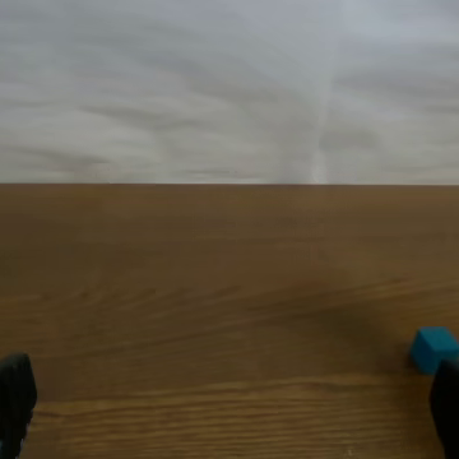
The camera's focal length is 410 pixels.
**Robot, how far are your fingertips from the blue cube @ 436,346? I need it in centimeters.**
Approx. 29.7 cm

